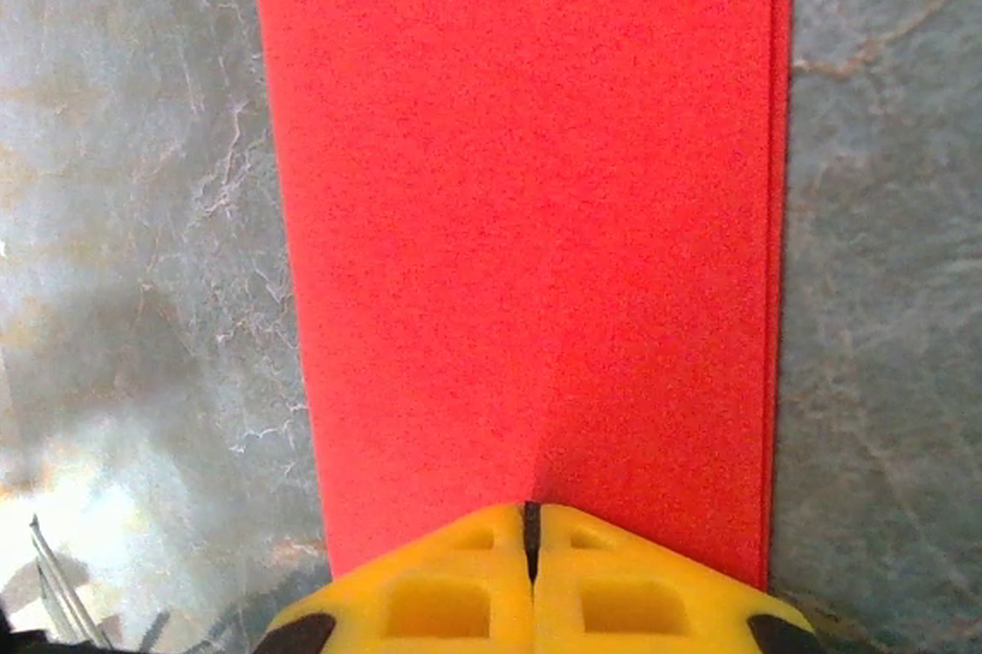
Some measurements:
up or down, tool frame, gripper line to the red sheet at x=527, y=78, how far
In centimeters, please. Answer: up by 6.0
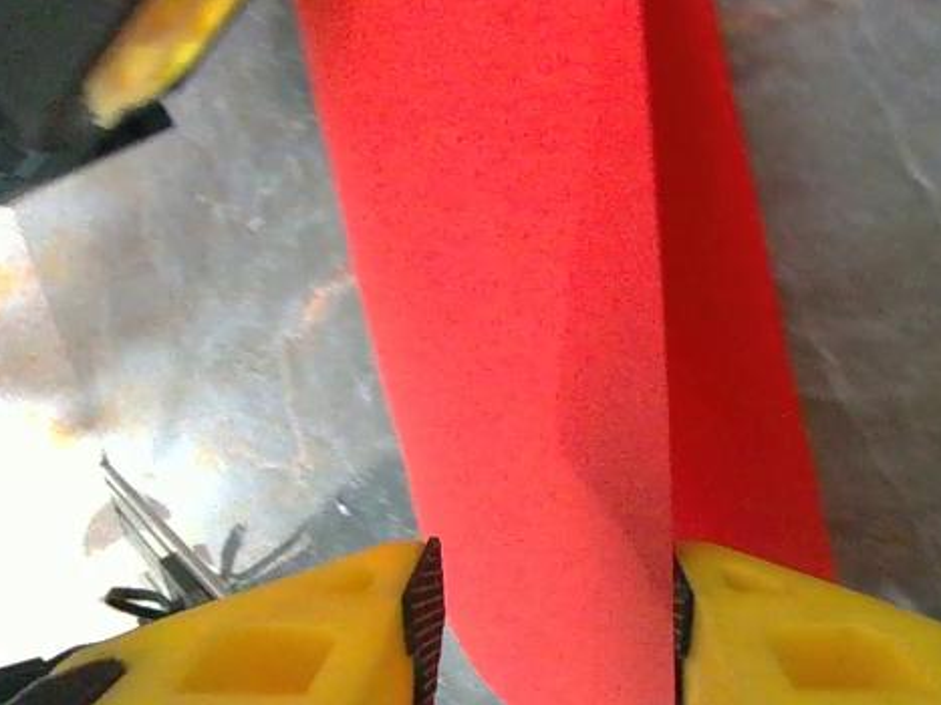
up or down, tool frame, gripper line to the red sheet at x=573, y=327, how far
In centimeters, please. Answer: up by 1.6
